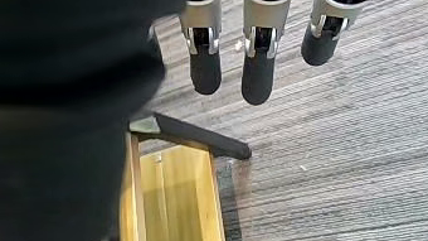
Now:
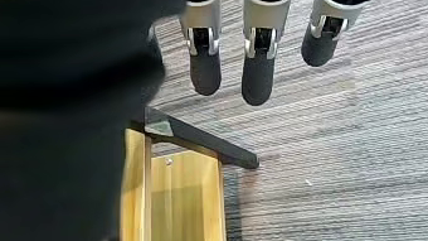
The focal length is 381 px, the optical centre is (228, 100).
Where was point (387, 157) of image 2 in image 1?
[380, 135]
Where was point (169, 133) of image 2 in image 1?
[156, 129]
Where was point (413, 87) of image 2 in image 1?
[402, 62]
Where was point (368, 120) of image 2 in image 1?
[358, 99]
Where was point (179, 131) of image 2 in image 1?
[167, 127]
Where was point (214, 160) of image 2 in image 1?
[205, 154]
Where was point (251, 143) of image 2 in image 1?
[241, 133]
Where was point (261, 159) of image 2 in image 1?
[253, 148]
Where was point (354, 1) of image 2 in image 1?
on the gripper
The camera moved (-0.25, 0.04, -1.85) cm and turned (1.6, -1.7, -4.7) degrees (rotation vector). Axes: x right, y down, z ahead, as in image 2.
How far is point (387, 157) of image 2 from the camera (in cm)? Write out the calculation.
In image 1: (380, 135)
Lens distortion: small
Without the rotation = (380, 135) rotated by (-1.6, 1.7, 4.7) degrees = (390, 159)
Shift in x = 390 - 387 = 3 px, too small to triangulate
Estimated depth ≈ 56.1 cm
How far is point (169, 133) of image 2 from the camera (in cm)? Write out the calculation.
In image 1: (156, 129)
Lens distortion: small
Without the rotation = (156, 129) rotated by (-1.6, 1.7, 4.7) degrees = (165, 134)
Shift in x = 165 - 169 = -4 px, too small to triangulate
Estimated depth ≈ 44.7 cm
